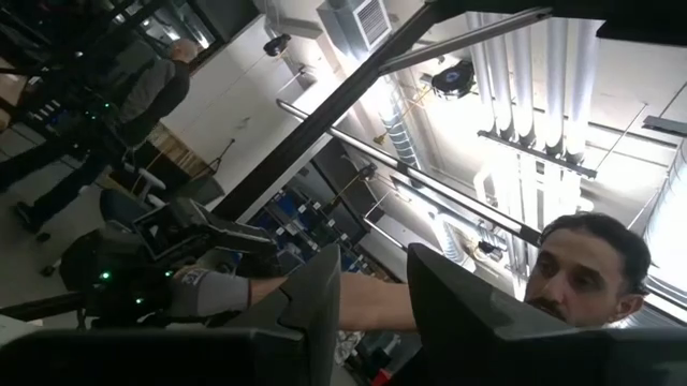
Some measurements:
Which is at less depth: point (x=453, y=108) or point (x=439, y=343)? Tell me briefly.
Point (x=439, y=343).
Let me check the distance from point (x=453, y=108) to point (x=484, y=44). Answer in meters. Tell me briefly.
Around 1.24 metres, point to point.
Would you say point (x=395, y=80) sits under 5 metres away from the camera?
Yes.
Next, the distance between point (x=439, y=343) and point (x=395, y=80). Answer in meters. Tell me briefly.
About 3.55 metres, straight-line.
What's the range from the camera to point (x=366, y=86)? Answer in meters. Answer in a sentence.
It's roughly 0.67 metres from the lens.
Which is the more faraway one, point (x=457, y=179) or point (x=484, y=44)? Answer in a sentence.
The farther one is point (x=457, y=179).
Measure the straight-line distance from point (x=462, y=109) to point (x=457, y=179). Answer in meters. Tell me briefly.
approx 1.08 metres
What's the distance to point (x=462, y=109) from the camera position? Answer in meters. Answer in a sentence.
Point (x=462, y=109) sits about 2.97 metres away.
